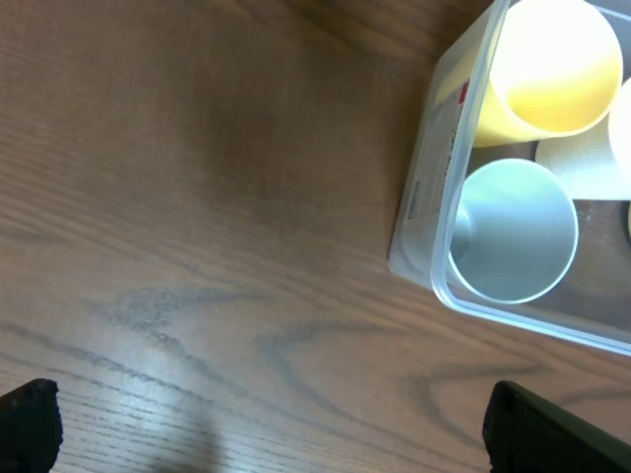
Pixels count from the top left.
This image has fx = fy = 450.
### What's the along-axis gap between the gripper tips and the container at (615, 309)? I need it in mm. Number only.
210

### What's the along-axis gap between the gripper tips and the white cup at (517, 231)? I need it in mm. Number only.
178

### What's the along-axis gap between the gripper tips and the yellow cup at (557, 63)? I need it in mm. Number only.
205

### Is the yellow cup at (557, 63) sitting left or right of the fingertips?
right

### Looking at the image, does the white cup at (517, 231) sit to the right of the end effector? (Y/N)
Y.

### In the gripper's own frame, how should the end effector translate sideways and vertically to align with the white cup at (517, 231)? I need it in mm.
right 154 and down 38

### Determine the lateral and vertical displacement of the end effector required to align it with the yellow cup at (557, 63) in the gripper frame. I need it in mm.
right 168 and up 55

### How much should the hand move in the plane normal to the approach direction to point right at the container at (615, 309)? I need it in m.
right 0.265 and down 0.117

